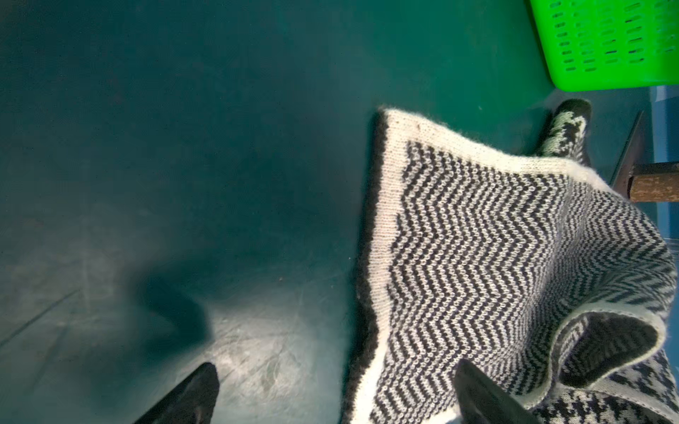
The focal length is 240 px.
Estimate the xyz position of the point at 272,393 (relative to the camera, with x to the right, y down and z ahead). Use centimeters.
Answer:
(-3.3, 8.3, 12.4)

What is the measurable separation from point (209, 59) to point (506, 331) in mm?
254

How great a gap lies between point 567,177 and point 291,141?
23.8cm

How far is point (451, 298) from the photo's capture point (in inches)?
6.83

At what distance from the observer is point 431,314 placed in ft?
0.552

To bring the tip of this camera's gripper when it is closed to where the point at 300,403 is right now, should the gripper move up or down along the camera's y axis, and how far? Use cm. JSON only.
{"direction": "down", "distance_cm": 4.5}

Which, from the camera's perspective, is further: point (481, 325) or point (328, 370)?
point (481, 325)

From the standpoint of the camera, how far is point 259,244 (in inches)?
4.30

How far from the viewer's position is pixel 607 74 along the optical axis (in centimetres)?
17.3

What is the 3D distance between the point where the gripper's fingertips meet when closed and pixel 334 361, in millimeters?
53

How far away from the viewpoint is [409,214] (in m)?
0.148

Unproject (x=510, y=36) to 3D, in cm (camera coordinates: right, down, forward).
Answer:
(12.7, -12.8, 17.3)

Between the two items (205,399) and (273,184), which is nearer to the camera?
(205,399)

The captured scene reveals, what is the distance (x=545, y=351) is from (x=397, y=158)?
0.243 meters

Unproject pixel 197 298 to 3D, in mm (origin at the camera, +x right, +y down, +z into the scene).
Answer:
(-59, 30, 101)

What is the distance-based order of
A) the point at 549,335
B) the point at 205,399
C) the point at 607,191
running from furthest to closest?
the point at 607,191 > the point at 549,335 > the point at 205,399

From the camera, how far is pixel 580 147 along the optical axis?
22.3 centimetres

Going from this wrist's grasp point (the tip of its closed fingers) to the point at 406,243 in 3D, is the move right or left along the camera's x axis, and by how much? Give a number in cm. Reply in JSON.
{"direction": "right", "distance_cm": 4.4}

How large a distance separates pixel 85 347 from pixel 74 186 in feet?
0.177

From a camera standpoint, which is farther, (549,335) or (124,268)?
(549,335)

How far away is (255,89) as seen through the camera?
0.324 ft

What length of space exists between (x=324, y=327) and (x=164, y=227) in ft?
0.298

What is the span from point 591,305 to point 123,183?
0.320 meters

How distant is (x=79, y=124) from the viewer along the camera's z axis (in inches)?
3.00

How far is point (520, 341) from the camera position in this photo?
21.3 cm

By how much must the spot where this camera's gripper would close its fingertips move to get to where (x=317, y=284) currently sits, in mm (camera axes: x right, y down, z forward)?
(-10, -20, 32)

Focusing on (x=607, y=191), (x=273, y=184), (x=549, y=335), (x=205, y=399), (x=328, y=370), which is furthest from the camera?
(x=607, y=191)
